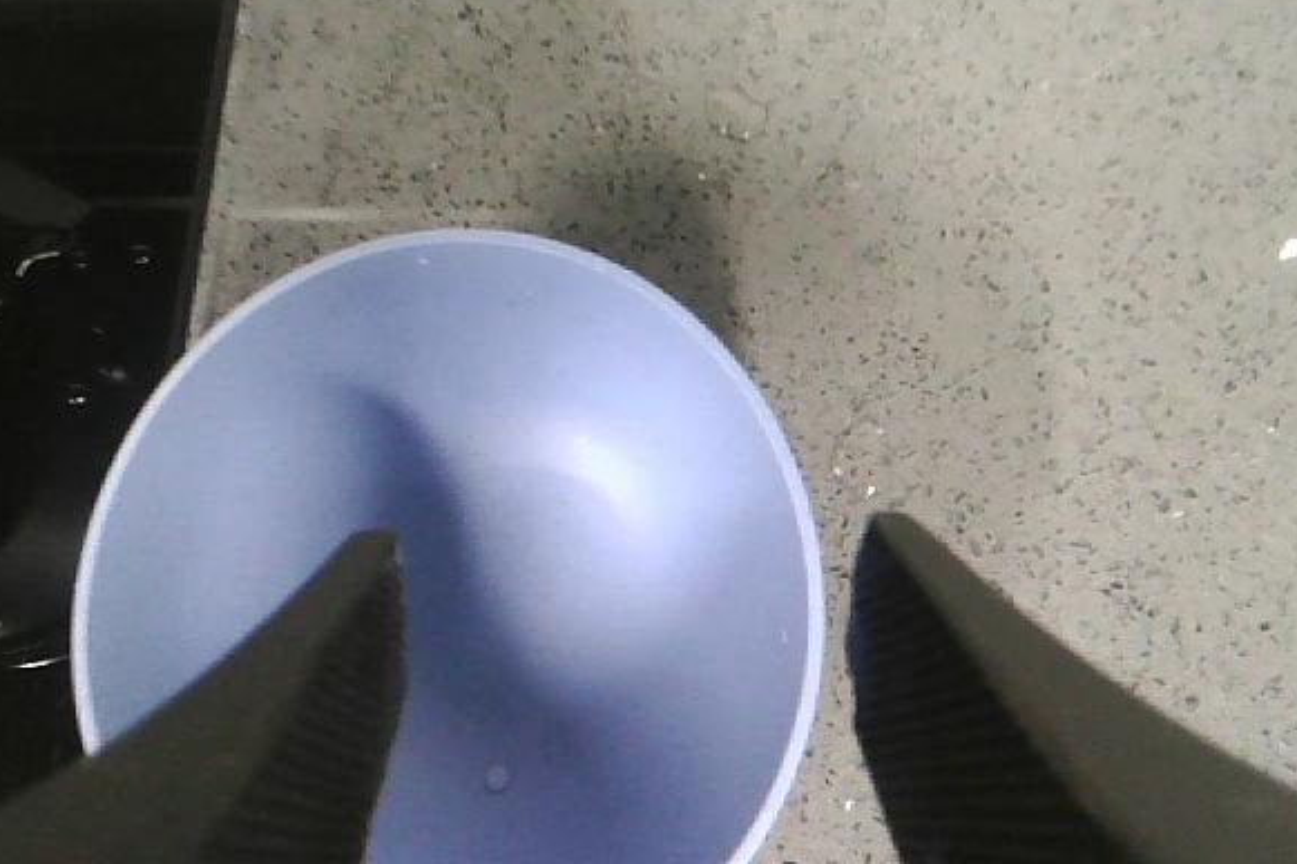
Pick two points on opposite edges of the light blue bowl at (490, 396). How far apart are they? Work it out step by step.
Physical size ≈ 14.7 cm
Edges: (85, 548), (815, 548)
Apparent size = 815 - 85 = 730 px
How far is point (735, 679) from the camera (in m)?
0.229
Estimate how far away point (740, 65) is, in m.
0.316
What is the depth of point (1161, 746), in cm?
7.3
